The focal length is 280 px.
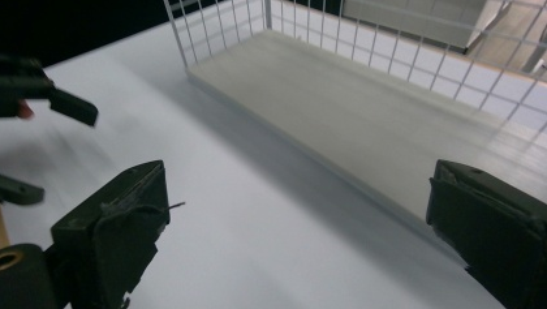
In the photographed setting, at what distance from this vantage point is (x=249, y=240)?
22.4cm

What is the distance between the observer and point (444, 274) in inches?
7.73

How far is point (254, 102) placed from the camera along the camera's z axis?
12.32 inches

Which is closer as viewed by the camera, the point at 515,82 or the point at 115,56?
the point at 515,82

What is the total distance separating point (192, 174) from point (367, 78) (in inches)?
8.76

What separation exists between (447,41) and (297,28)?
1500 mm

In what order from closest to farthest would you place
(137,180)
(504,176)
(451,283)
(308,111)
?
(137,180)
(451,283)
(504,176)
(308,111)

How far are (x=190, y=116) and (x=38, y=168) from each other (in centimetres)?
16.1

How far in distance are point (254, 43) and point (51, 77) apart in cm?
29.7

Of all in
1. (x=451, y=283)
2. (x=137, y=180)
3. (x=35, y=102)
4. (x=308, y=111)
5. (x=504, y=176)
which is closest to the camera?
(x=137, y=180)

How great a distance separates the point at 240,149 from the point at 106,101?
0.666ft

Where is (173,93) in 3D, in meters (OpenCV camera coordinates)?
(-0.128, -0.079, 0.362)

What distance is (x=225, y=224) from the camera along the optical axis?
23.5cm

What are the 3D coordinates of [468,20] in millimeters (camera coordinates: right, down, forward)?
(986, -680, 1424)

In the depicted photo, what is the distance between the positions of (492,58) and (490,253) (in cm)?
184.1

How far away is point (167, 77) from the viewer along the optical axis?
1.273 ft

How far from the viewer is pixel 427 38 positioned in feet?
5.273

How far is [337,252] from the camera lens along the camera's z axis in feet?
0.697

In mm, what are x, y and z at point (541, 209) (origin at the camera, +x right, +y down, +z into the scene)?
(59, 12, 62)

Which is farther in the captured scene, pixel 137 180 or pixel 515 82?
pixel 515 82

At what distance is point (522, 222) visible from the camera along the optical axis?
0.198 feet

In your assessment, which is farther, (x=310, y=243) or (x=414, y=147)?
(x=414, y=147)

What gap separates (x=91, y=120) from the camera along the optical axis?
0.263m
